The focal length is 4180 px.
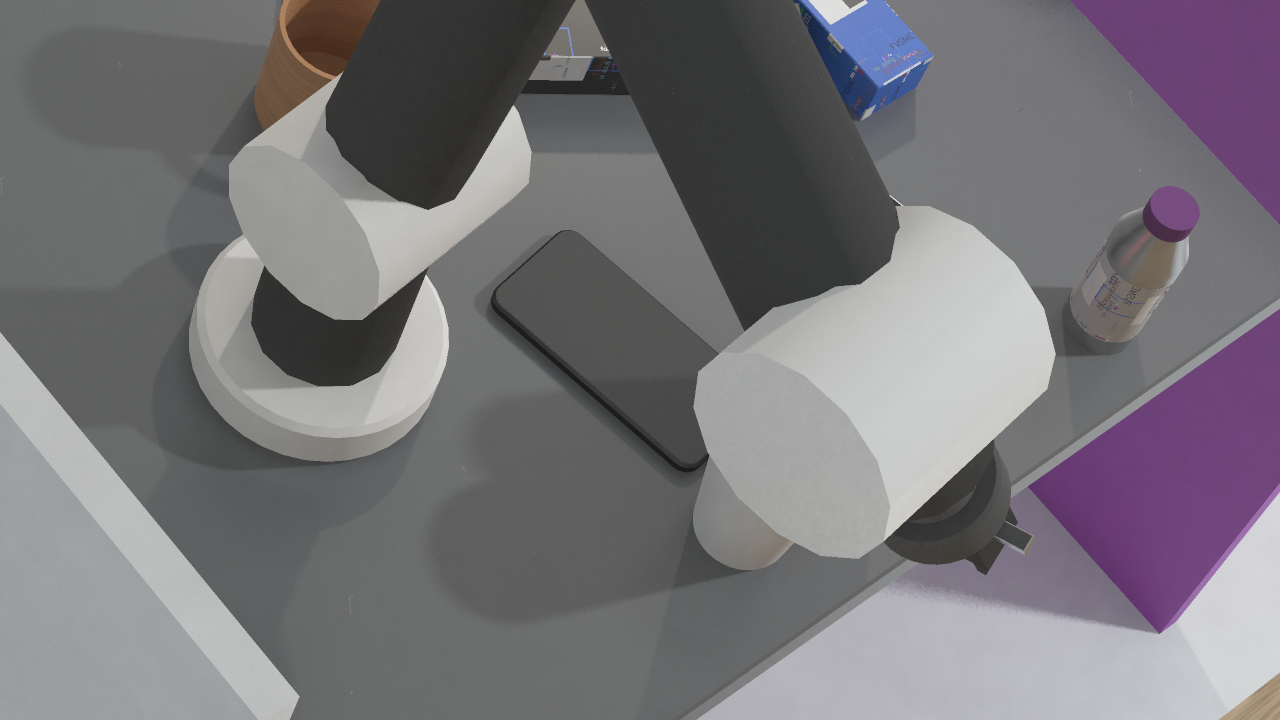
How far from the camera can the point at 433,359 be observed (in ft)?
7.608

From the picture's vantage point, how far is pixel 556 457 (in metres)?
2.348

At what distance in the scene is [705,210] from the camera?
182.0cm

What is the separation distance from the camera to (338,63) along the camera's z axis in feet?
8.011

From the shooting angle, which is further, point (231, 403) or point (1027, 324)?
point (231, 403)

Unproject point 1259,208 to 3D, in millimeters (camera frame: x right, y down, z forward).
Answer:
(381, -93, 2567)

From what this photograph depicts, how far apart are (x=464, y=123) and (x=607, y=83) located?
16.49 inches

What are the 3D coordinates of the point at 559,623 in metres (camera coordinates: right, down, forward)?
(-0.044, 0.145, 2.295)

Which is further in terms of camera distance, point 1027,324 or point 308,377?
point 308,377

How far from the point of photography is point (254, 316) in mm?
2292

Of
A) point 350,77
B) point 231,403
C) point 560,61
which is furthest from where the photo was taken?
point 560,61

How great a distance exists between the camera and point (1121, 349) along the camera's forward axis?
2.481 m

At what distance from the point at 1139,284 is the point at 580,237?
0.324 meters

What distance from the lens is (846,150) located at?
1816 millimetres

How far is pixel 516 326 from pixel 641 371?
76mm

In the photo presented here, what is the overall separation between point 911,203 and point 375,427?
1.298 ft

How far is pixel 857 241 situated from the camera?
1.797 meters

